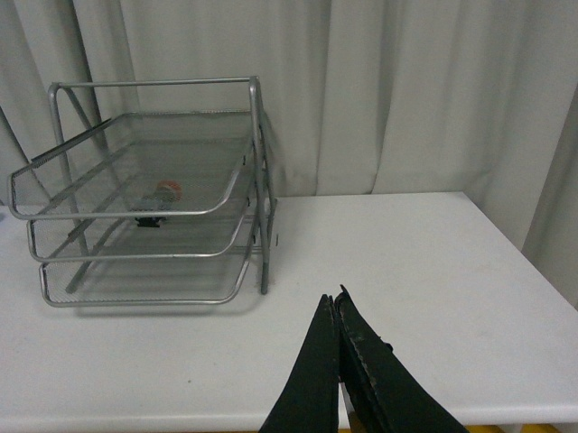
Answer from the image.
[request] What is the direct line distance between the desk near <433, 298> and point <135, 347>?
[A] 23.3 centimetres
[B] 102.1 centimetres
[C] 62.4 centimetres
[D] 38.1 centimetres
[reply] D
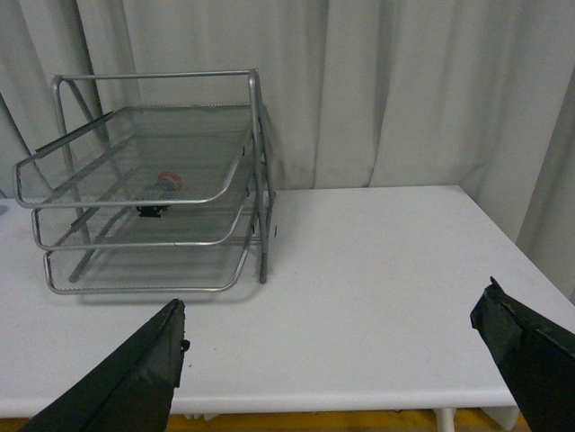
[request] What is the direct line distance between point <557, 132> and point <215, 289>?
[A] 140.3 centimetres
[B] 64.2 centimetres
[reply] B
